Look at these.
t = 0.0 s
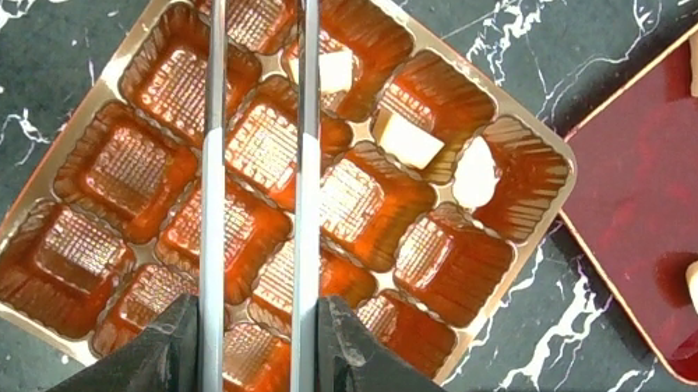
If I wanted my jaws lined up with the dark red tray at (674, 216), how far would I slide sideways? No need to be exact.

About 22 cm to the right, I think.

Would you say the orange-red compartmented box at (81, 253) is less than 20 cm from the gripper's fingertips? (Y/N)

Y.

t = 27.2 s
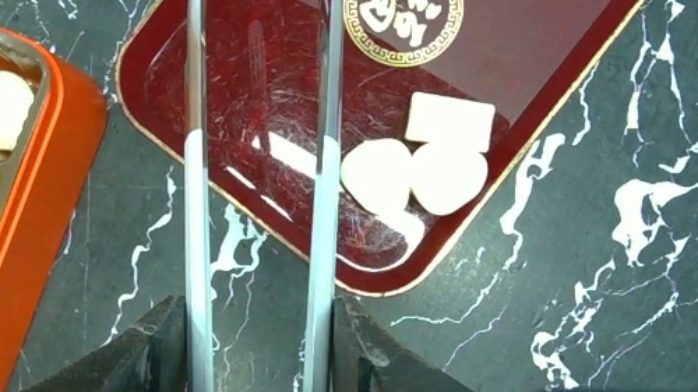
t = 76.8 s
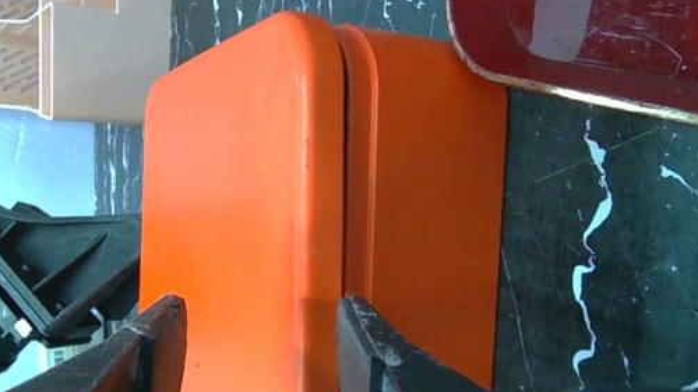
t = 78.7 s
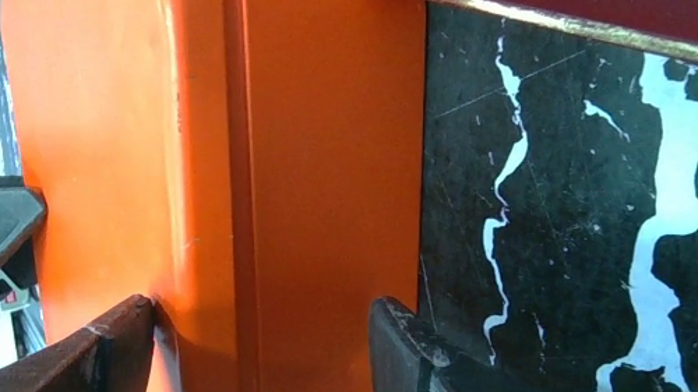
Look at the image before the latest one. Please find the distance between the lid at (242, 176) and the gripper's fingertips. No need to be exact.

The lid at (242, 176) is 6 cm away.

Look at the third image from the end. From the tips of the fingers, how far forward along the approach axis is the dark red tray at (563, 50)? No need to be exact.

Approx. 16 cm.

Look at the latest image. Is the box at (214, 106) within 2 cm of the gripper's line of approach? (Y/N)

N.

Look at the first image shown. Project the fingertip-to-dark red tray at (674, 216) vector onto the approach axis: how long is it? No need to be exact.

14 cm ahead.

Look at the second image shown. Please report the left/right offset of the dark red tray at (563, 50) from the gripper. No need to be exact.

Probably 14 cm to the right.

